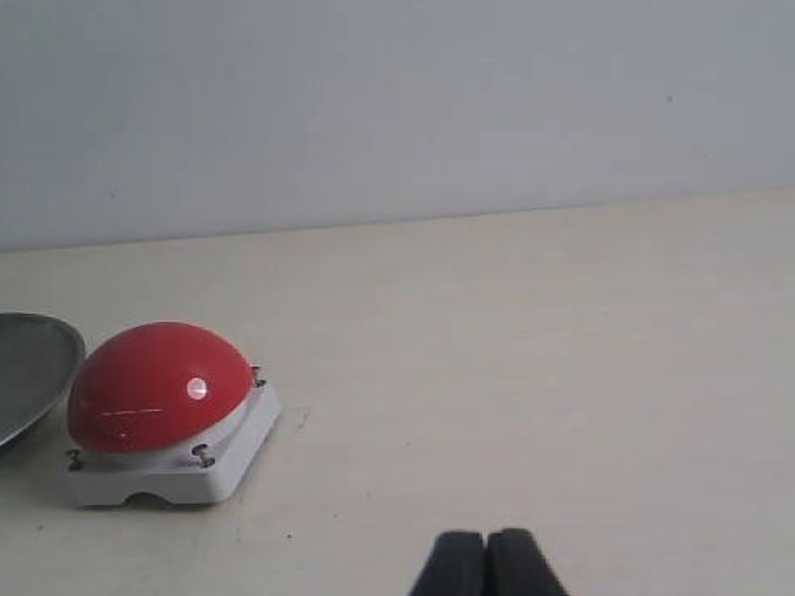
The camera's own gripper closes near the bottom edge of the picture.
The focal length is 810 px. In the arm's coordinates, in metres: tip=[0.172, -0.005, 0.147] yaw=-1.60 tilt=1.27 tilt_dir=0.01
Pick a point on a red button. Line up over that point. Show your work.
Red button: at (161, 380)
Going straight down, the gripper lands: below the picture
Offset right in the picture ≈ -0.165 m
Offset up in the picture ≈ 0.230 m
Picture right, in the arm's axes = (cos(yaw), sin(yaw)) = (cos(-1.60), sin(-1.60)) = (-0.029, -1.000)
Picture up, in the arm's axes = (-sin(yaw), cos(yaw)) = (1.000, -0.029)
Move = offset right × picture right + offset up × picture up = -0.165 × (-0.029, -1.000) + 0.230 × (1.000, -0.029) = (0.235, 0.158) m
New position = tip + move = (0.172, -0.005) + (0.235, 0.158) = (0.407, 0.153) m
Length of the move = √(0.235² + 0.158²) = 0.283 m
Lined up already (within 0.02 m)? 0.283 ≥ 0.02, so no
